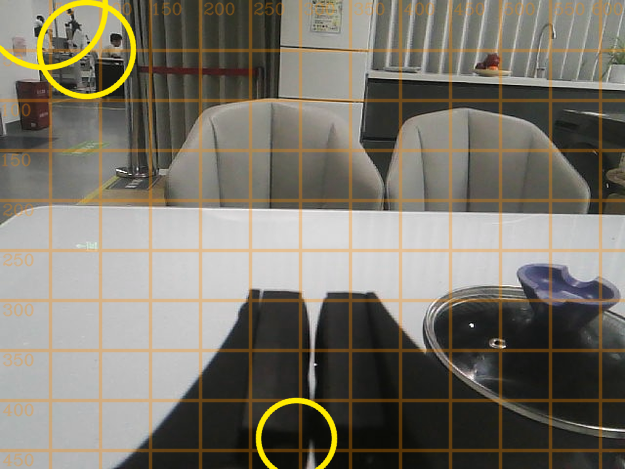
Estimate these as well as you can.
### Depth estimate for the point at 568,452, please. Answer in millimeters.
66 millimetres

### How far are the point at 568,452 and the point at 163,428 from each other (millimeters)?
55 millimetres

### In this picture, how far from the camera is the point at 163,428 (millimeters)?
64 millimetres

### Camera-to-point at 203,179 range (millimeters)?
1081 millimetres

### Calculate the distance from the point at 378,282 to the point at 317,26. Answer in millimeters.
2852 millimetres

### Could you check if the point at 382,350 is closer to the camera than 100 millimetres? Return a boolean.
true

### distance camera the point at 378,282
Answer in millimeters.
616 millimetres

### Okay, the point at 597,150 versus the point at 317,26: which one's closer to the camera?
the point at 597,150

